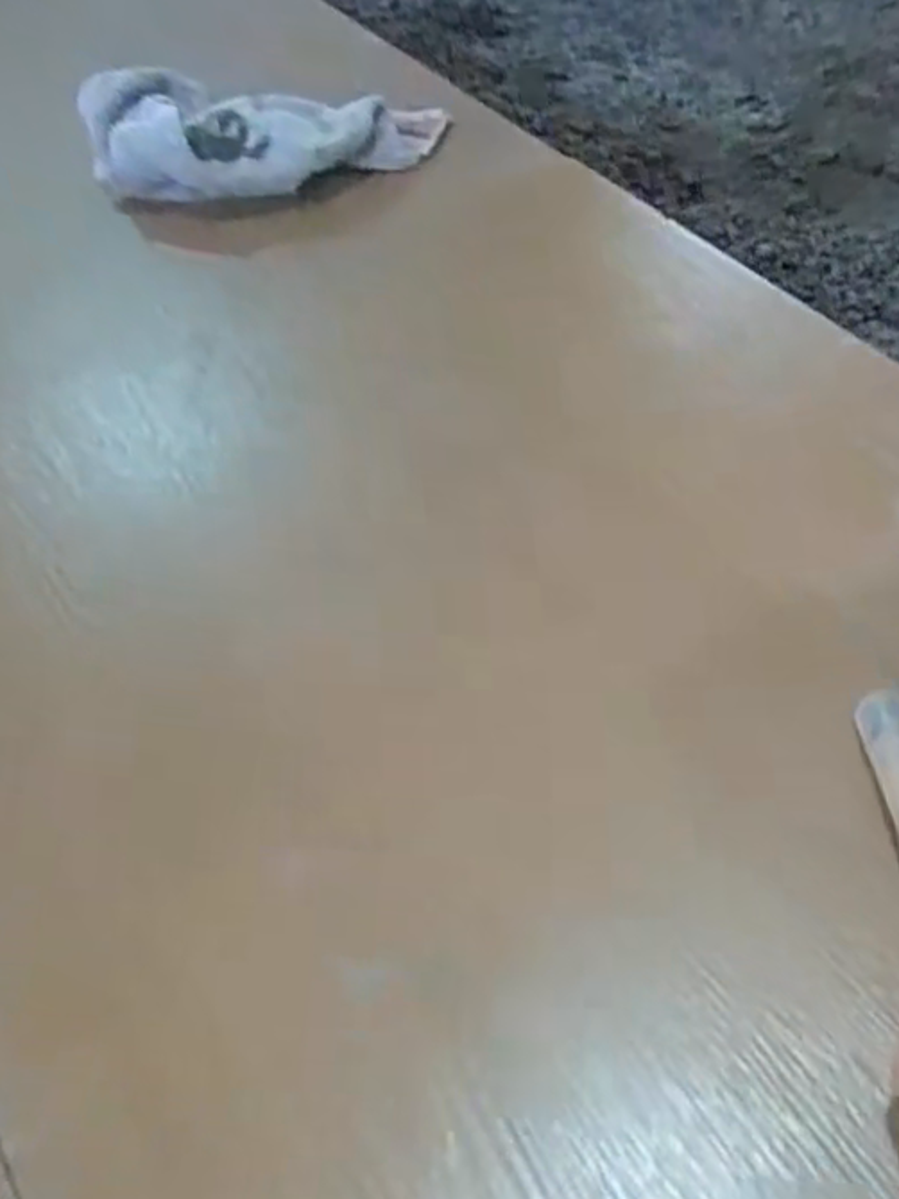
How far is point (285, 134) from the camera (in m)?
0.798
